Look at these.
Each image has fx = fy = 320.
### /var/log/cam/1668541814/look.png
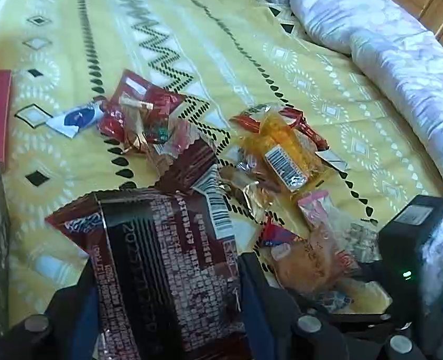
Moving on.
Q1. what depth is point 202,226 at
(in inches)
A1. roughly 4.4 in

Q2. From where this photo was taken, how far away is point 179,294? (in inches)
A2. roughly 4.0 in

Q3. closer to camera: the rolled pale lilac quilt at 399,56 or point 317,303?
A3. point 317,303

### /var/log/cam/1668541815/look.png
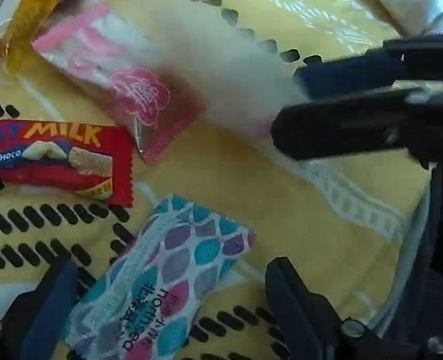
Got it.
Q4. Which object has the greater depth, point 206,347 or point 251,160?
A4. point 251,160

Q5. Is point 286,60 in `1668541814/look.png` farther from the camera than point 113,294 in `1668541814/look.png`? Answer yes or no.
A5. yes

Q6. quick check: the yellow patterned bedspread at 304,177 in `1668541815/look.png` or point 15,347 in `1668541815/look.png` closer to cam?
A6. point 15,347 in `1668541815/look.png`

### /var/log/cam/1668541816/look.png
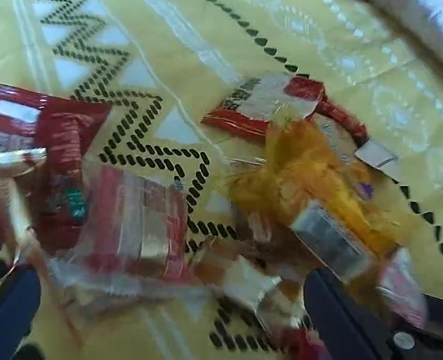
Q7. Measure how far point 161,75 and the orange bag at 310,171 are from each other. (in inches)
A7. roughly 7.0 in

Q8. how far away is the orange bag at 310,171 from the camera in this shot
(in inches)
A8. roughly 6.5 in

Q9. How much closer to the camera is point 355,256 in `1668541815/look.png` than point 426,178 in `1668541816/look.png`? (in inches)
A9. 6.2 in

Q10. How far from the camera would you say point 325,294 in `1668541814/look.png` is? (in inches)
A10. roughly 11.5 in

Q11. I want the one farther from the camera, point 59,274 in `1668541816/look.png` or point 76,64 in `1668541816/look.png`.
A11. point 76,64 in `1668541816/look.png`

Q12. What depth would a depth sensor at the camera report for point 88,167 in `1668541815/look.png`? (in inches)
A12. roughly 4.4 in

